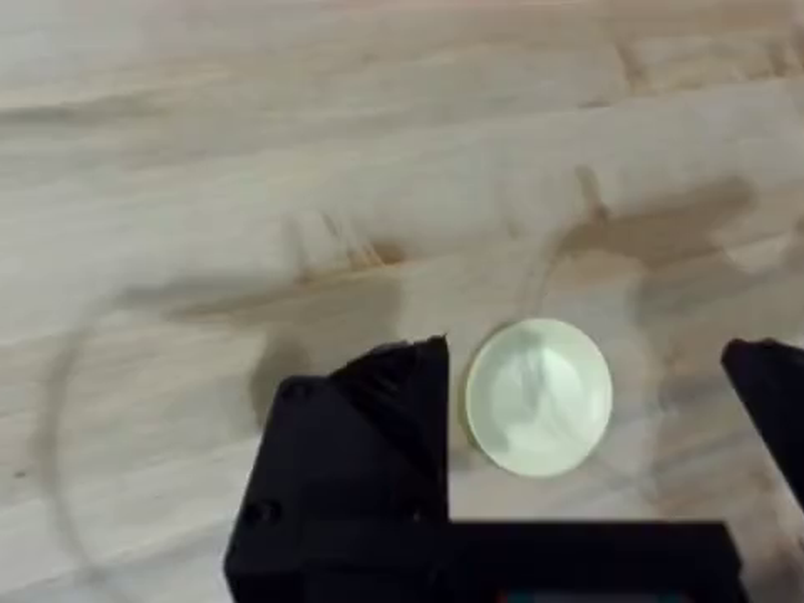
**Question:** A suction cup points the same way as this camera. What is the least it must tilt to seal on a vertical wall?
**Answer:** Approx. 77 degrees

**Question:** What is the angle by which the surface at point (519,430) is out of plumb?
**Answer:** Approx. 86 degrees

